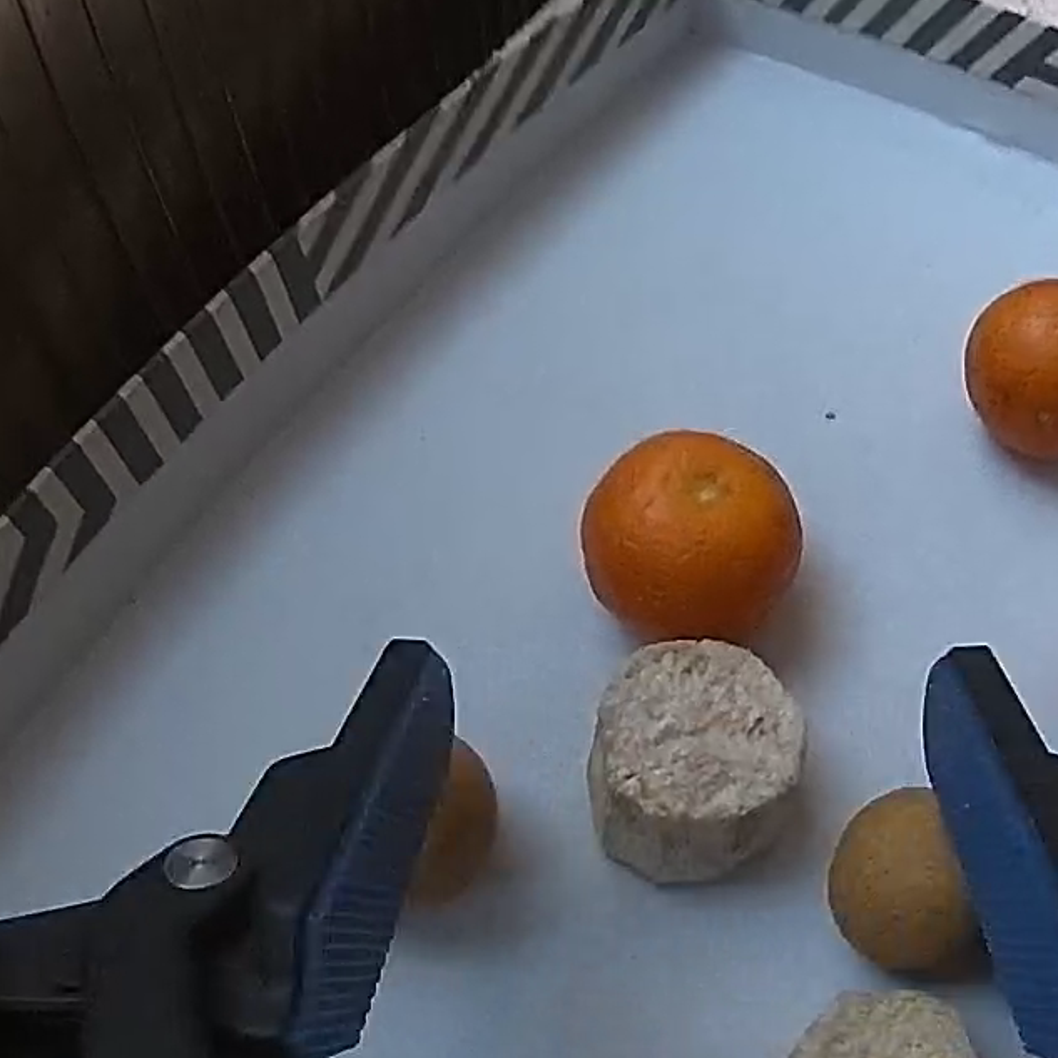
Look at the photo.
Would the centre of the photo get closer to the white tray at [747, 218] if the white tray at [747, 218] were nudged slightly leftward? yes
Does the part of the white tray at [747, 218] lie within pixel columns width / 2 to width? yes
Using clock directions with 12 straight ahead, is the pale cut stub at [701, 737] nearer 9 o'clock or 3 o'clock for someone behind the camera facing the same way? 3 o'clock
